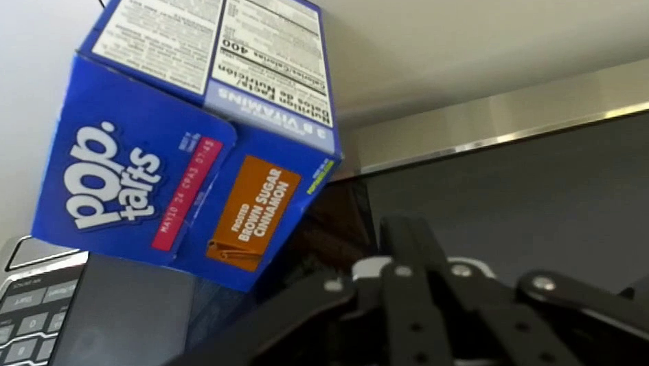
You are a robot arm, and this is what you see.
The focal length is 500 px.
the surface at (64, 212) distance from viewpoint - 19.3 cm.
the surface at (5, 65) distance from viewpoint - 30.2 cm.
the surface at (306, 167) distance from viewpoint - 19.1 cm.
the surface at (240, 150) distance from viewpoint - 18.3 cm.
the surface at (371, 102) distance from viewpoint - 34.5 cm.
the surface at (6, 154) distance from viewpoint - 34.2 cm.
